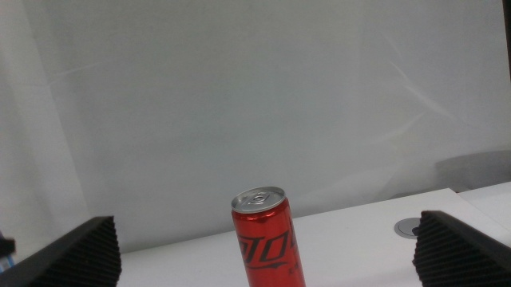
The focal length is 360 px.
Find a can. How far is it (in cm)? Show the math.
Pixel: (261, 211)
Endpoints: (239, 245), (294, 234)
Size in pixels = √((294 − 239)² + (245 − 234)²) = 56 px
Real size ≈ 5.0 cm
Distance = focal length × real size / size in pixels = 360 × 5.0 / 56 = 32.1 cm
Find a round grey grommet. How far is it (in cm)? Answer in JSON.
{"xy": [407, 226], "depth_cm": 50.4}
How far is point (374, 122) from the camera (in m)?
0.597
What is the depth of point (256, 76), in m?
0.556
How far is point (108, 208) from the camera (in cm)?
59.9
